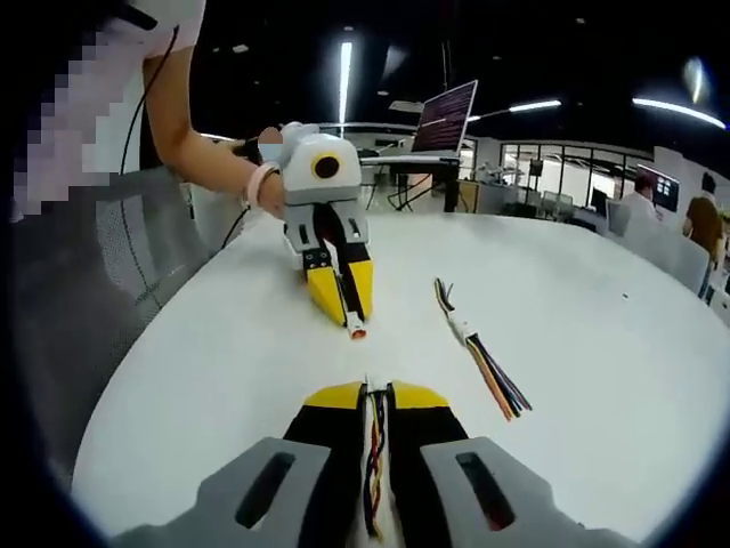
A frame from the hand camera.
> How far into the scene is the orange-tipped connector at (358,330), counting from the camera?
Close to 17.3 centimeters.
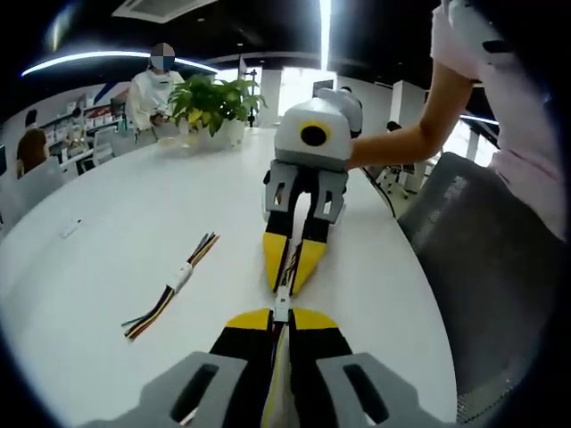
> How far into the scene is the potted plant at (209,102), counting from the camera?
Close to 51.9 centimeters.
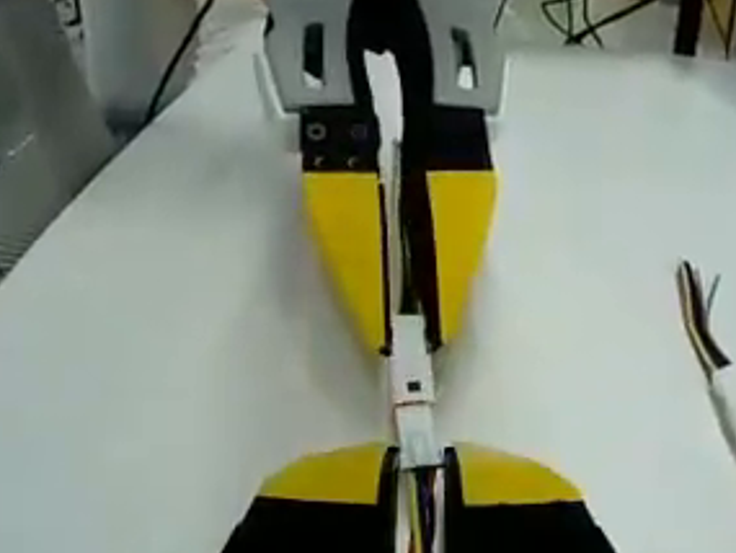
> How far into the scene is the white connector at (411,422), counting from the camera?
Close to 13.5 centimeters.
